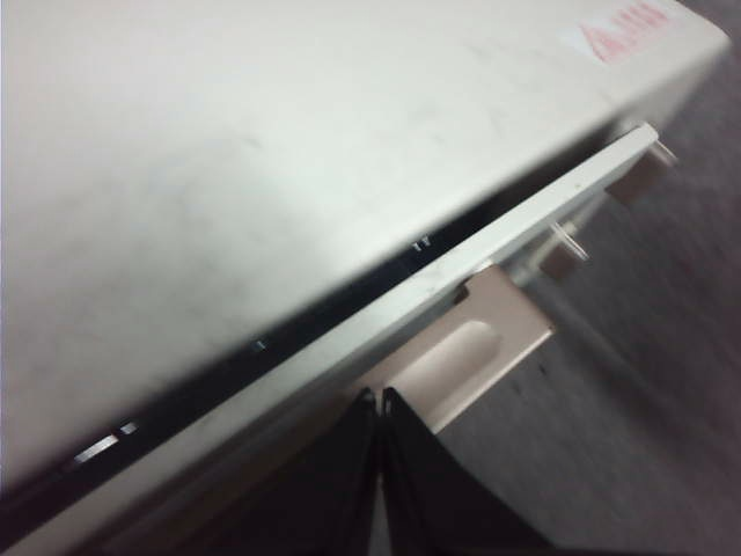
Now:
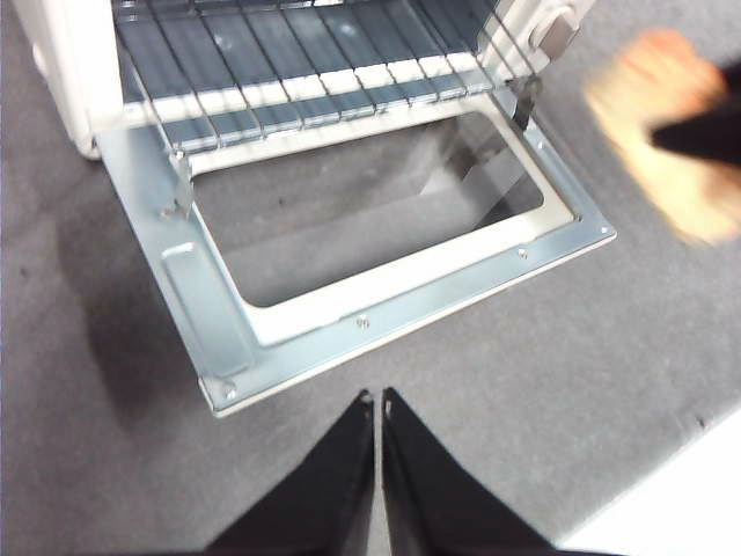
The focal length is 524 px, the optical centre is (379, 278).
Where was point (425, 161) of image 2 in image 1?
hidden
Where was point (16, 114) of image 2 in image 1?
out of view
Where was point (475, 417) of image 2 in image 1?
out of view
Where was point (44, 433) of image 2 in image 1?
out of view
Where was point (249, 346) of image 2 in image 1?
out of view
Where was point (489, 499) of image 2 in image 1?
on the gripper
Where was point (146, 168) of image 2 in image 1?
out of view
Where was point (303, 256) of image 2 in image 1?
out of view
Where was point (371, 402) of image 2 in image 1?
on the gripper
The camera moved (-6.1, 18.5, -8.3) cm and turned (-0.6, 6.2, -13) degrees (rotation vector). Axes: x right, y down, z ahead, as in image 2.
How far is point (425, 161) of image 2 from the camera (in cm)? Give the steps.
Same point in image 1: hidden, so can't triangulate
Depth by eye: about 39.8 cm
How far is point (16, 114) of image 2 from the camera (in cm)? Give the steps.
Same point in image 1: out of view, so can't triangulate
Depth by eye: about 30.7 cm
